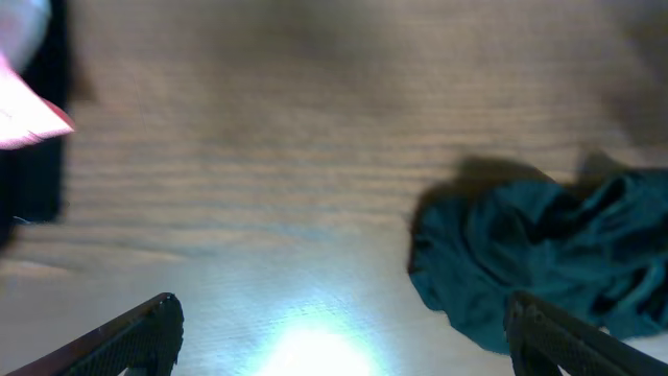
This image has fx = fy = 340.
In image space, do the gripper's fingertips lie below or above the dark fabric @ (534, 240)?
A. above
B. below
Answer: B
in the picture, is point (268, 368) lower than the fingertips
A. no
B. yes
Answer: B
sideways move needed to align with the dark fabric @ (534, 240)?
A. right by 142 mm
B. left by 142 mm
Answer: A
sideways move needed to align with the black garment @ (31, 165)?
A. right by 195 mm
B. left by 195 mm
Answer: B
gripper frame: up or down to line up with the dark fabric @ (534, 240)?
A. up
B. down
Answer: B
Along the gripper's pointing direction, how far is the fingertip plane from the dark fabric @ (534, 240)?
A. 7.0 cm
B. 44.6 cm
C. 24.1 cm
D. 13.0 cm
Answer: D
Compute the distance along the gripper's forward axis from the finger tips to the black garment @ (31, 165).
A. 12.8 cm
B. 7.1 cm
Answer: A
